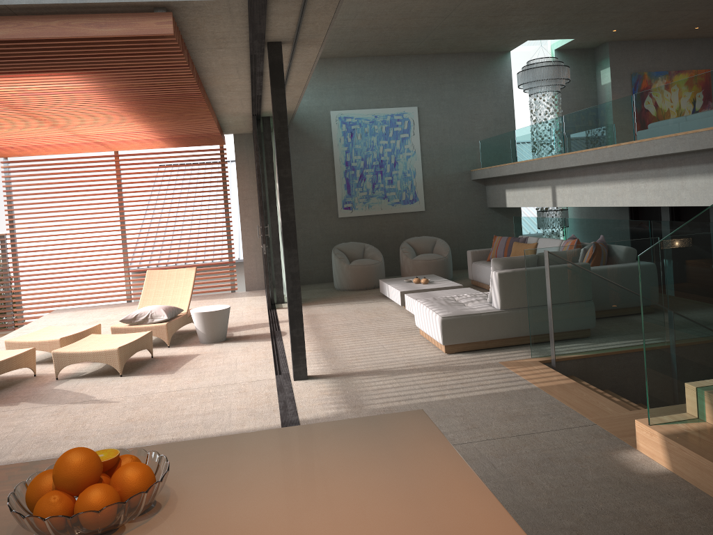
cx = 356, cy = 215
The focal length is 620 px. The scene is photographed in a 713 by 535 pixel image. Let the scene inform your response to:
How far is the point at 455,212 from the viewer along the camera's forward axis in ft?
40.2

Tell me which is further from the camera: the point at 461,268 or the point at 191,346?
the point at 461,268

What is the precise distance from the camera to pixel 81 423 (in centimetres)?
474

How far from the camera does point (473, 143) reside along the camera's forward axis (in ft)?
40.4

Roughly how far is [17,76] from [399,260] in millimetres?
8154

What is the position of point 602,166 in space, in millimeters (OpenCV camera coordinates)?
(3276, -661, 8188)

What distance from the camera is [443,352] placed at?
5.95 meters

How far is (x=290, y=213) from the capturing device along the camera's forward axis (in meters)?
5.35

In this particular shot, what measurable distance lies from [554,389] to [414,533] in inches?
151

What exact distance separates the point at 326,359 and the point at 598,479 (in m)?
3.26

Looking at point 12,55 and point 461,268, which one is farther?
point 461,268

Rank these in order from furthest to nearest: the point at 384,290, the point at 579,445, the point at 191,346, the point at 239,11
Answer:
the point at 384,290, the point at 191,346, the point at 239,11, the point at 579,445

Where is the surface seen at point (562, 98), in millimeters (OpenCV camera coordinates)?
(4216, -2401, 12607)

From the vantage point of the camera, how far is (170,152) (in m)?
11.4

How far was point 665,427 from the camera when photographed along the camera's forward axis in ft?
11.0

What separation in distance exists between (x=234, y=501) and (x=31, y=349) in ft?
19.2

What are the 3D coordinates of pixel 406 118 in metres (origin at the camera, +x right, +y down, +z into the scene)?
(0.99, -1.90, 12.05)

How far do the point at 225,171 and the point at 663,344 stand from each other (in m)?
9.32

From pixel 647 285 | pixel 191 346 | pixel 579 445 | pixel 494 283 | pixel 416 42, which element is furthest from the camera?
pixel 416 42

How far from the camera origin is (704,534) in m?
2.62

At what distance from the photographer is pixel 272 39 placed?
523cm

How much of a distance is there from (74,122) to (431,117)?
6760mm
